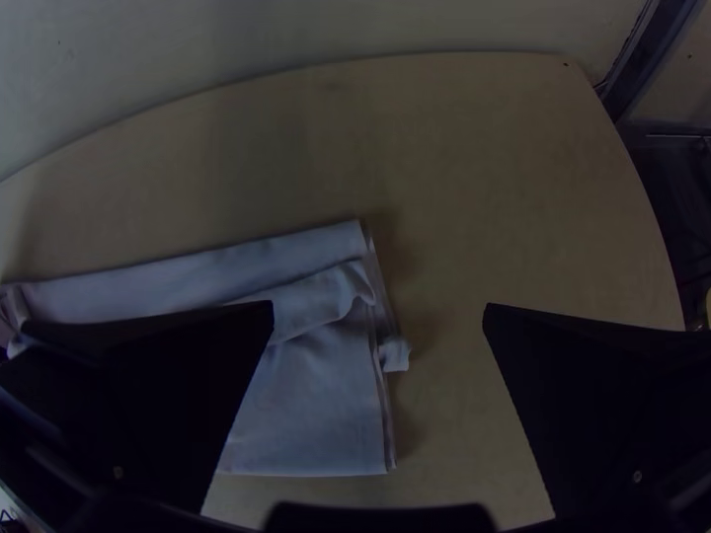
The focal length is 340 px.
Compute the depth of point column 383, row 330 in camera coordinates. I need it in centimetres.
24.7 cm.
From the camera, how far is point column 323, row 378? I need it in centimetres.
23.9 cm.
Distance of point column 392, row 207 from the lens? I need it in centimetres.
27.4 cm.
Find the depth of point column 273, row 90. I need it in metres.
0.324 m.
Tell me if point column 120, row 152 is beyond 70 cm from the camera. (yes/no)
No.
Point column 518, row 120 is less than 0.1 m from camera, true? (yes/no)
No.
